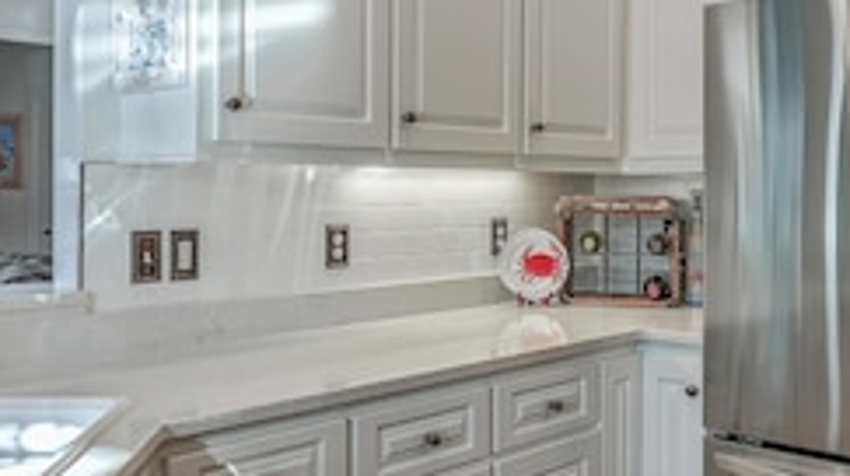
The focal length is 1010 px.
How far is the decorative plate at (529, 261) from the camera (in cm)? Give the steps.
Edge pixels: (533, 227), (533, 304)
Physical span ≈ 23.3 cm
Apparent span = 304 − 227 = 77 px
Depth = focal length × physical span ÷ apparent span = 1010 × 23.3 ÷ 77 = 305.6 cm
